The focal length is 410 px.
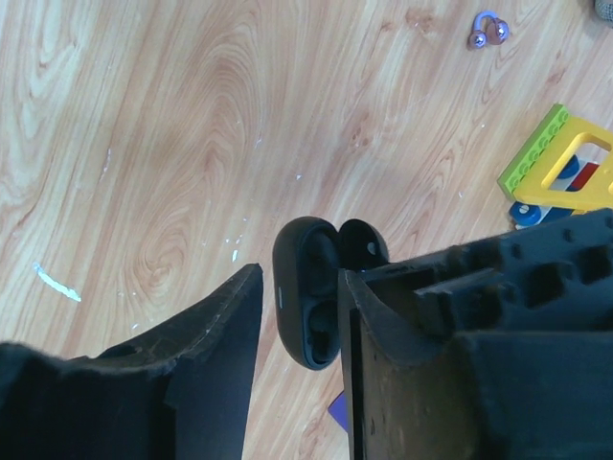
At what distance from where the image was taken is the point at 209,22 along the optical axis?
0.22 metres

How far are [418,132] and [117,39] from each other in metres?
0.22

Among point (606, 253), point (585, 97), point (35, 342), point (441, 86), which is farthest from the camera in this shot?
point (585, 97)

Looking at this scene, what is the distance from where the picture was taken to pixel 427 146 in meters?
0.33

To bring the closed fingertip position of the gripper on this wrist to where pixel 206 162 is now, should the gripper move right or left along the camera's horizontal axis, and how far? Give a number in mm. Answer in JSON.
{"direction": "left", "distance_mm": 58}

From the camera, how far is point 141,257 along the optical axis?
255 millimetres

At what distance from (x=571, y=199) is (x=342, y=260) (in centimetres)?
28.9

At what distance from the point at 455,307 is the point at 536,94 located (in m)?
0.38

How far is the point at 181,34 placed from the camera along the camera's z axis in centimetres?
21.7

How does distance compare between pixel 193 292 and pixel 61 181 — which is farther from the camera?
pixel 193 292

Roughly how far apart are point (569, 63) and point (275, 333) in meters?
0.37

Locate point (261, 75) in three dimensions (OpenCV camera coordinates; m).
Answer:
(-0.026, -0.093, 0.246)

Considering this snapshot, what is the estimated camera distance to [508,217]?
0.43 metres

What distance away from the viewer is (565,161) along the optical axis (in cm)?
38.8

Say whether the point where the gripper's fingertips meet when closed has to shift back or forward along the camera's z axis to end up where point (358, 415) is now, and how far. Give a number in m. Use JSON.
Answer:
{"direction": "back", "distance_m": 0.054}

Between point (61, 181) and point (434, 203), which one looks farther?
point (434, 203)

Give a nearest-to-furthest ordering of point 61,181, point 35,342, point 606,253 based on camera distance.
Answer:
point 606,253 < point 61,181 < point 35,342

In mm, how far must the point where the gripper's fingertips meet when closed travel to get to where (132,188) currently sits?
136

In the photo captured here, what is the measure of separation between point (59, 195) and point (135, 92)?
0.222 feet

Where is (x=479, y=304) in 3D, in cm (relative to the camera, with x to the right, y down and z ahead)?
(3.4, 1.5, 8.1)

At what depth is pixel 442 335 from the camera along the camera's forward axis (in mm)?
81

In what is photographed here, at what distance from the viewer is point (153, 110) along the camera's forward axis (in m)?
0.23

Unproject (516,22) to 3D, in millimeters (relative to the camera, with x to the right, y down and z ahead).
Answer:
(171, -169, 327)

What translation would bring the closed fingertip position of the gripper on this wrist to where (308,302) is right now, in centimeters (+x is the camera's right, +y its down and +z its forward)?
(0.4, 1.2, 1.8)

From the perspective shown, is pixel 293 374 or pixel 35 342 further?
pixel 293 374

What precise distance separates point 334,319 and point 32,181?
16.9cm

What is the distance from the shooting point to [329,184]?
30.1cm
